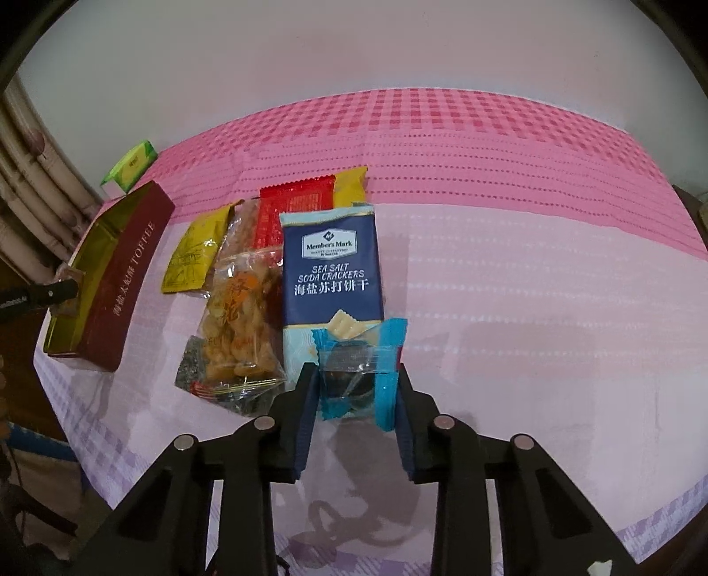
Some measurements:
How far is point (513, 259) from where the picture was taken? 161 millimetres
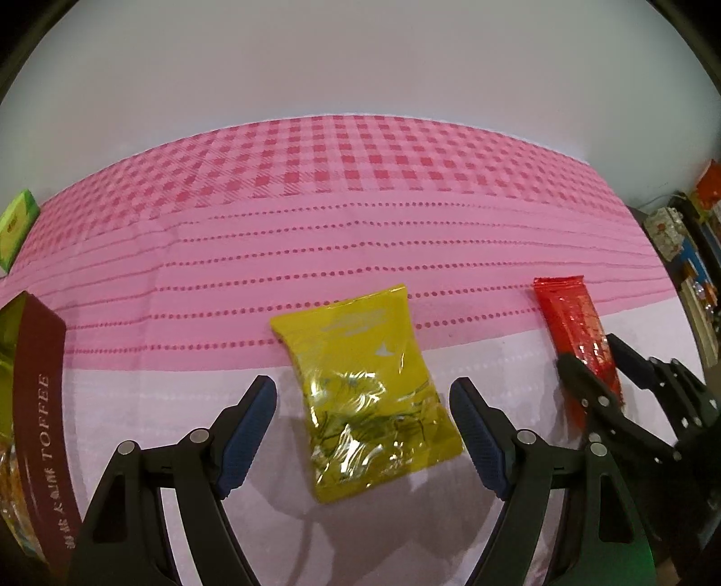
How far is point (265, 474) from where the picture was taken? 108 millimetres
